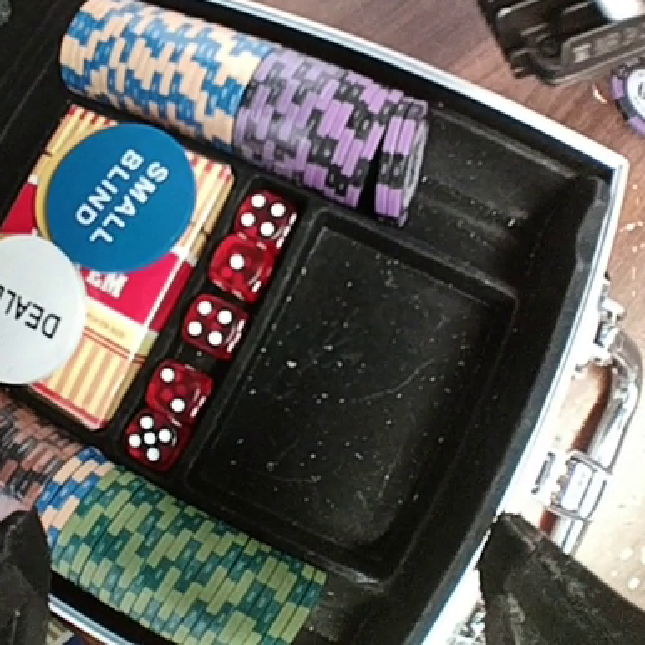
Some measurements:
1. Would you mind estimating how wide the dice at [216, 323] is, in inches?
0.7 inches
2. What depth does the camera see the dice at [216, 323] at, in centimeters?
16.8 centimeters
